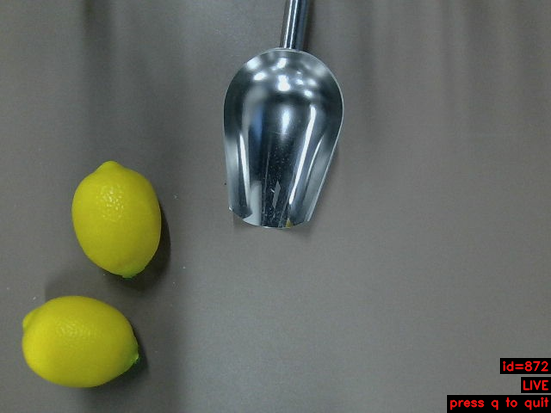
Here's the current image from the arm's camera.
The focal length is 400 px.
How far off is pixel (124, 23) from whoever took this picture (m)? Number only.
0.354

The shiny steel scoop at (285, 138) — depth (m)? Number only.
0.332

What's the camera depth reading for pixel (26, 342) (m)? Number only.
0.307

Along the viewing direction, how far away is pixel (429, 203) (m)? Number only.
0.371

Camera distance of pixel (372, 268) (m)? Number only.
0.371

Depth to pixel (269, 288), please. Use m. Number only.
0.367

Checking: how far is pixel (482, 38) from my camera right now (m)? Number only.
0.367

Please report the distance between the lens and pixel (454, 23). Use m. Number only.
0.366

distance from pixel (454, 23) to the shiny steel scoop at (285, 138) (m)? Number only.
0.195

